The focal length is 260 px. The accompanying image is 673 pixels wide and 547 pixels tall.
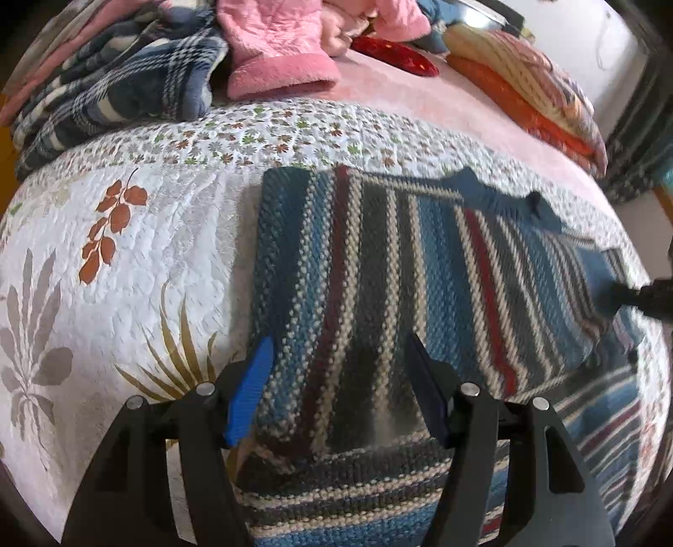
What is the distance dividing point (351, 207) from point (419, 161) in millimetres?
123

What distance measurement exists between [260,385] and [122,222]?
0.167 m

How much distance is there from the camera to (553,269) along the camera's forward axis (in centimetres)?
17.7

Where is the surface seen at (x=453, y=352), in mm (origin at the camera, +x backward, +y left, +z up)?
(-137, -68, -45)

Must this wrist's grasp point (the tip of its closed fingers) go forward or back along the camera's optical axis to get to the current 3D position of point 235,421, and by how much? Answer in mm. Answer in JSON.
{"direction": "back", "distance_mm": 64}

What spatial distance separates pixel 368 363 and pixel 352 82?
1.399ft

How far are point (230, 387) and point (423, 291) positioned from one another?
0.119 metres

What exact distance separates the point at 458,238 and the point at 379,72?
1.537 feet

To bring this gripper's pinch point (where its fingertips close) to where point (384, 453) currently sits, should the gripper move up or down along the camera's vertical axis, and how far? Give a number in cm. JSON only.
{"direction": "down", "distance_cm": 5.2}

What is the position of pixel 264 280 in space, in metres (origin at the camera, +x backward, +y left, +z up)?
(-0.138, 0.040, -0.002)

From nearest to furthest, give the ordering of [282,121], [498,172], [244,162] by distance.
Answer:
[244,162]
[282,121]
[498,172]

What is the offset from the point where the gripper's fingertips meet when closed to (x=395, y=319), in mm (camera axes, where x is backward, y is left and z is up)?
(-10, -32, 10)

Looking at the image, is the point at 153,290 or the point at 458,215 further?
the point at 458,215

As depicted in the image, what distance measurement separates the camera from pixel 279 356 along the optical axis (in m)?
0.118

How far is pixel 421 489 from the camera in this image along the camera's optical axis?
0.096 meters

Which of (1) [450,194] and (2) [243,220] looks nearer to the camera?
(2) [243,220]

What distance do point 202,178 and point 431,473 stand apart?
0.256 metres

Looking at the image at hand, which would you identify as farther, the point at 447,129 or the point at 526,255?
the point at 447,129

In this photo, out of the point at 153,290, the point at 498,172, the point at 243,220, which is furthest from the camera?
the point at 498,172

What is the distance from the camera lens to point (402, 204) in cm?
18.3

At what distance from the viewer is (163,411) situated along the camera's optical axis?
0.064 meters

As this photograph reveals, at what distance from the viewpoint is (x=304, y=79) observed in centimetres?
23.8

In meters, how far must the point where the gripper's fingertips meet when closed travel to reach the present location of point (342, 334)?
0.006

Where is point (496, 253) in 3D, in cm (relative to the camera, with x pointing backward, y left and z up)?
(-17.1, -12.0, 1.7)

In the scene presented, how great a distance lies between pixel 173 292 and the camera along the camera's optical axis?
0.444 ft

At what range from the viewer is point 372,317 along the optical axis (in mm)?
138

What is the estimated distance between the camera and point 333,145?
223mm
